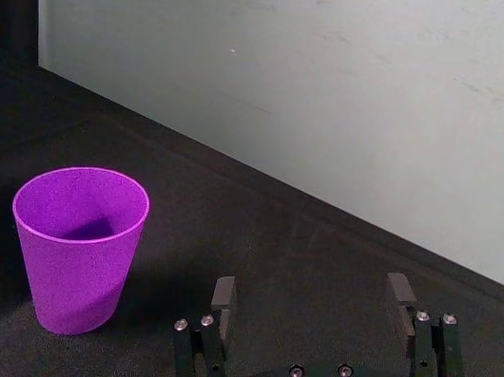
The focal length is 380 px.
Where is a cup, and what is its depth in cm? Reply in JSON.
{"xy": [80, 216], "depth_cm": 23.6}
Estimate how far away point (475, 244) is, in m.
0.70
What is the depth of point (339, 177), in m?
0.74
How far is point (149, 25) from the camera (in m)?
0.75
